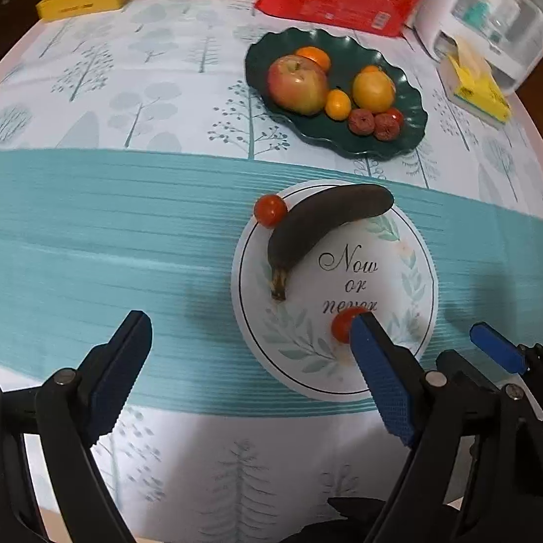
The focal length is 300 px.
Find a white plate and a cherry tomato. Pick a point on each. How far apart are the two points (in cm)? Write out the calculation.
White plate: at (376, 263), depth ~ 26.6 cm
Cherry tomato: at (269, 208), depth ~ 24.8 cm
Difference in the image plane ~ 11.4 cm
Depth difference = 26.6 - 24.8 = 1.8 cm
Straight-line distance = sqrt(difference in the image plane**2 + depth difference**2) = sqrt(11.4**2 + 1.8**2) = 11.5 cm
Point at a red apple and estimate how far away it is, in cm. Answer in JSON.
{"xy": [296, 79], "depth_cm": 26.9}
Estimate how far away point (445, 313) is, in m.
0.25
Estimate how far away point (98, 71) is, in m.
0.33
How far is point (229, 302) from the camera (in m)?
0.24
